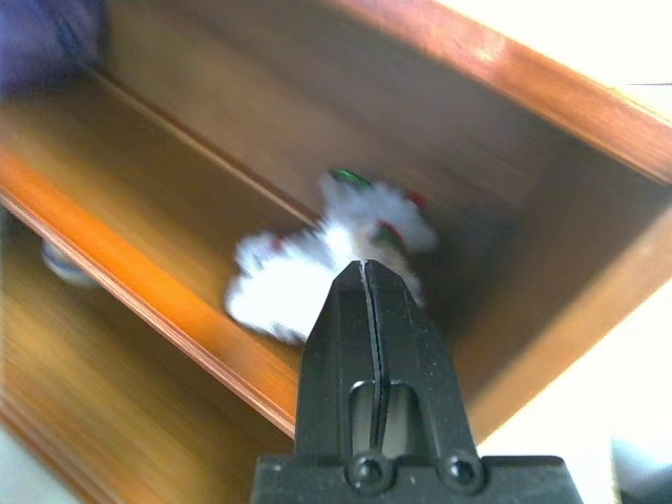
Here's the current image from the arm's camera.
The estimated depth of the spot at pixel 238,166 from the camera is 35.8 cm.
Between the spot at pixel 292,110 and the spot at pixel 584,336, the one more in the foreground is the spot at pixel 584,336.
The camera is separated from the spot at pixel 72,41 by 35.0 cm.
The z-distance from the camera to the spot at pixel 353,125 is 28.7 cm.
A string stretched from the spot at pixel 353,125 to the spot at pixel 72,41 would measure 25.8 cm.
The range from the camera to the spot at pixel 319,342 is 8.0 cm.
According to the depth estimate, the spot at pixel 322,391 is 7.0 cm from the camera.
